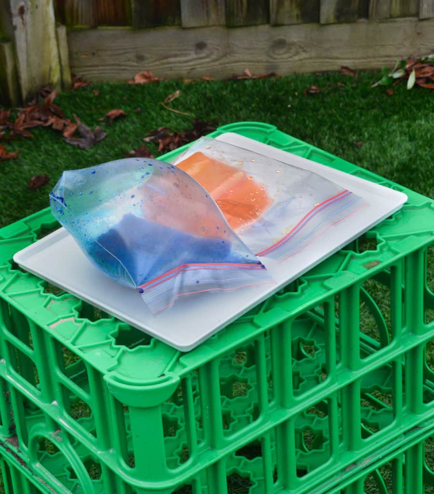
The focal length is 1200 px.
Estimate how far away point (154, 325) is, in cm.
97.5
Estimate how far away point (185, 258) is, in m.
0.987
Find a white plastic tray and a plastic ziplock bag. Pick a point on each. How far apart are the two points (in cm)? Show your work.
White plastic tray: at (209, 305), depth ≈ 98.9 cm
Plastic ziplock bag: at (152, 231), depth ≈ 97.7 cm
Gap across the image ≈ 7.6 cm
Depth gap = 98.9 − 97.7 = 1.2 cm
Total distance = √(gap across the image² + depth gap²) = √(7.6² + 1.2²) = 7.7 cm
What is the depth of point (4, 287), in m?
1.045
